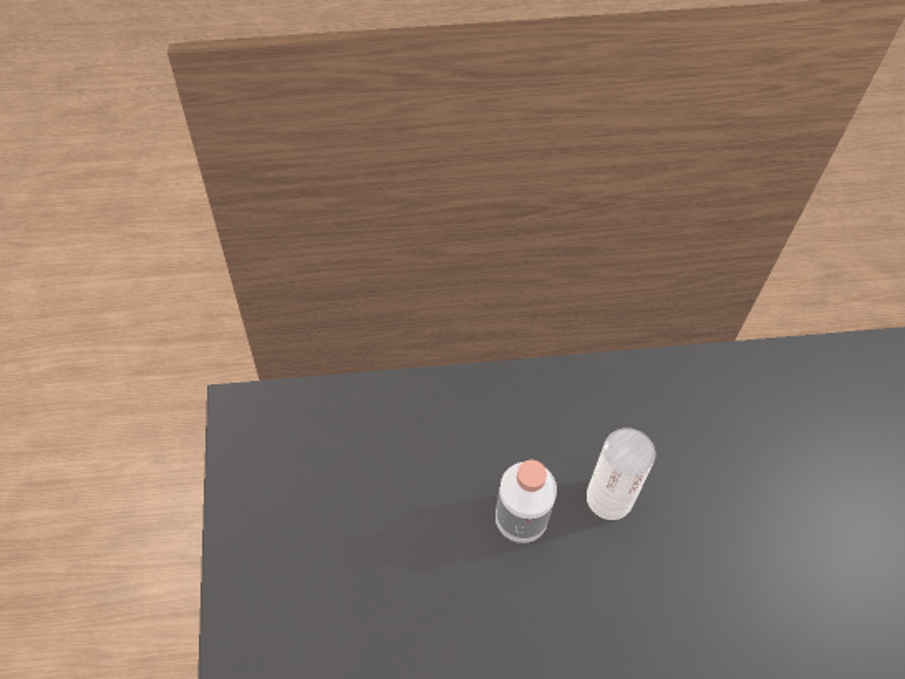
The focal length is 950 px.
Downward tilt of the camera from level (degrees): 58°
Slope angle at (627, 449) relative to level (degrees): 0°
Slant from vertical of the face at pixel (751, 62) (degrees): 0°
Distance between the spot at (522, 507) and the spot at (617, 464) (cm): 11 cm
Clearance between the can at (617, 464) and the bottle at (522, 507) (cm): 5 cm
